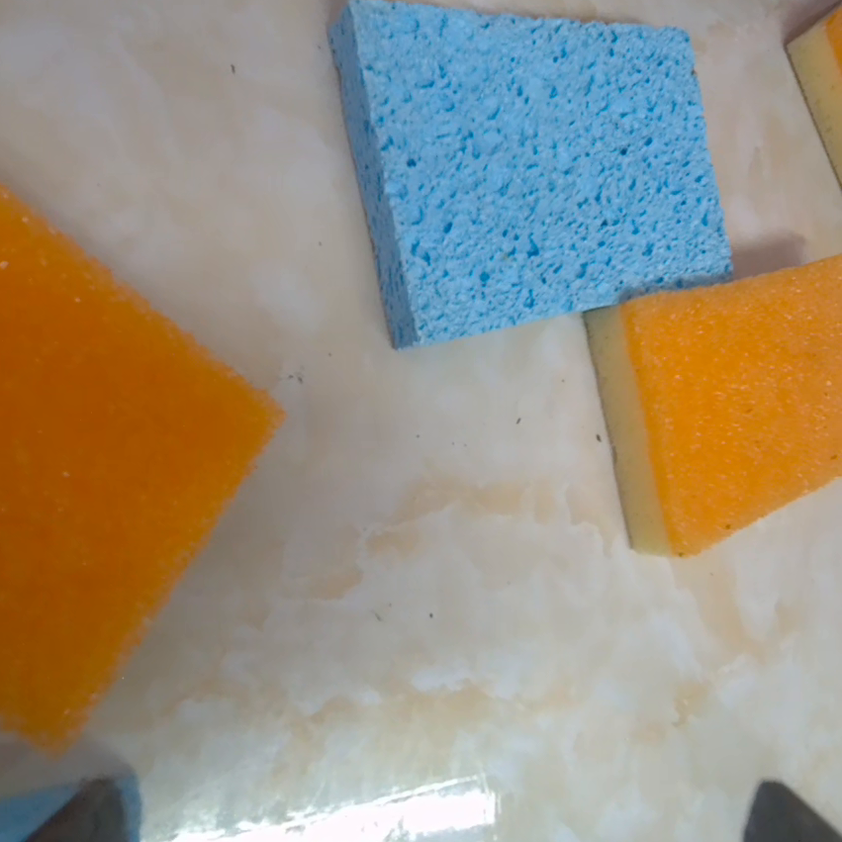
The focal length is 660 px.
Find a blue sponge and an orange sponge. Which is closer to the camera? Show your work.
Blue sponge: at (536, 178), depth ≈ 17.6 cm
Orange sponge: at (741, 401), depth ≈ 20.2 cm
Comparison: 17.6 < 20.2
Closer to the camera: blue sponge
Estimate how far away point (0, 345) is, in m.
0.111
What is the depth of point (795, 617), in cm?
24.0
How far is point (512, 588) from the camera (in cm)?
18.1
